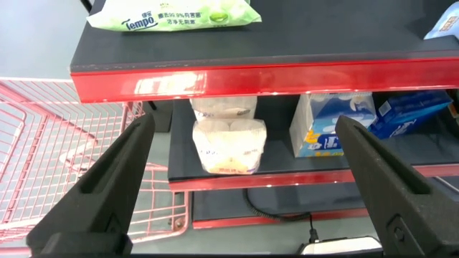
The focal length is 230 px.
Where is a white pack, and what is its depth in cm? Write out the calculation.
Position in the image: (230, 139)
Edges: (196, 146), (263, 146)
Size in the image = 263 − 196 = 67 px
Real size ≈ 14.9 cm
Distance = focal length × real size / size in the image = 230 × 14.9 / 67 = 51.1 cm
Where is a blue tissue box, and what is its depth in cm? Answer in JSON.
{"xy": [405, 110], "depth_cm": 54.0}
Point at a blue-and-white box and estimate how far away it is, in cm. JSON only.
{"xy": [320, 107], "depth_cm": 48.9}
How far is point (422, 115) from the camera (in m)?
0.569
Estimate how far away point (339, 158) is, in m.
0.644
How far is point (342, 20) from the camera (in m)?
0.295
